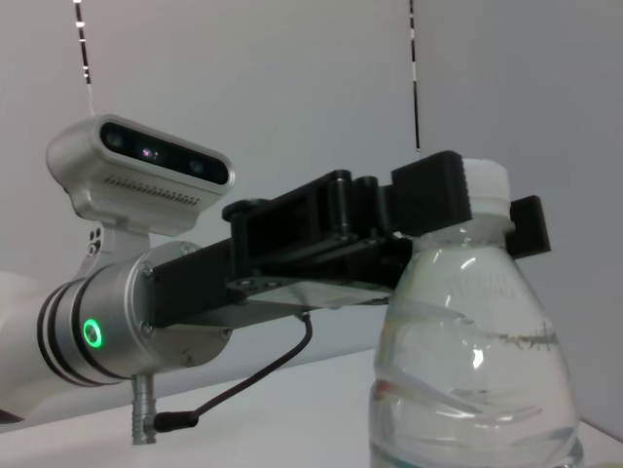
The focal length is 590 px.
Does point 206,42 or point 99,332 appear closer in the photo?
point 99,332

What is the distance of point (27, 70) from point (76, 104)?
0.193 feet

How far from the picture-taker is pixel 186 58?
0.695 metres

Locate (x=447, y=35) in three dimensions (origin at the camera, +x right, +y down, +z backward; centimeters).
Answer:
(15.4, -23.9, -71.0)

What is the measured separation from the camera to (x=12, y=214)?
667 mm

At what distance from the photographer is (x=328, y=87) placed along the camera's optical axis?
754 mm

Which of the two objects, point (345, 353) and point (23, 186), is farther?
point (345, 353)

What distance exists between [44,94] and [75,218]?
0.465 feet

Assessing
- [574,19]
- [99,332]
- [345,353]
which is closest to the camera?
[99,332]

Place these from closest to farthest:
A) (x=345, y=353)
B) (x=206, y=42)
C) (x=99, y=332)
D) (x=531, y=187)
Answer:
(x=99, y=332)
(x=531, y=187)
(x=206, y=42)
(x=345, y=353)

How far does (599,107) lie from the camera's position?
20.76 inches

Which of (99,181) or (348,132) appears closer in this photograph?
(99,181)

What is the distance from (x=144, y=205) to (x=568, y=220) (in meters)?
0.440

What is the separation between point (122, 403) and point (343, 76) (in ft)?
1.622

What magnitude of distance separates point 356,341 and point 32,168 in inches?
18.34

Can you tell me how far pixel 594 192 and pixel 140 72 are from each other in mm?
499

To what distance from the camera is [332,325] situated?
0.813 metres

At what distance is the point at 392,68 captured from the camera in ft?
2.544

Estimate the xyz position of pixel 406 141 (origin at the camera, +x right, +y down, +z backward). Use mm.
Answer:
(120, -127, -800)

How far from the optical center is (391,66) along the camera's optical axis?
77.4 centimetres

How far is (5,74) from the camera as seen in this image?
25.28 inches

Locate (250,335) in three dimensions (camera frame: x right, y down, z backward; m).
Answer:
(-0.089, 0.132, -0.779)

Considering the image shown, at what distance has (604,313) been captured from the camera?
55.7cm
